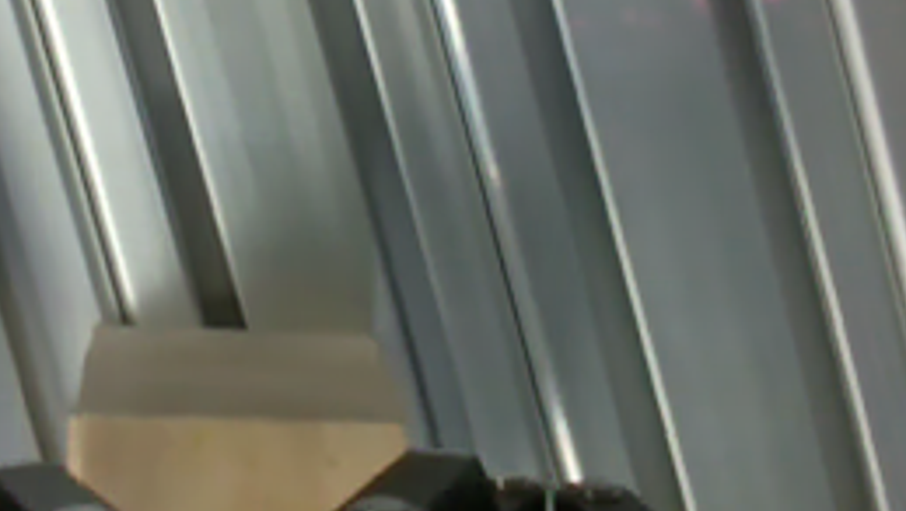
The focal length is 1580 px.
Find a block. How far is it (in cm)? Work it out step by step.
Position in the image: (232, 425)
Opposite edges: (68, 432), (407, 439)
Apparent size = √((407 − 68)² + (439 − 432)²) = 339 px
Actual size ≈ 5.8 cm
Depth = focal length × actual size / apparent size = 1580 × 5.8 / 339 = 27.0 cm
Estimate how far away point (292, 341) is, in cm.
32.3
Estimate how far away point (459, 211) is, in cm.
32.8
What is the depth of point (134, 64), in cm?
32.4
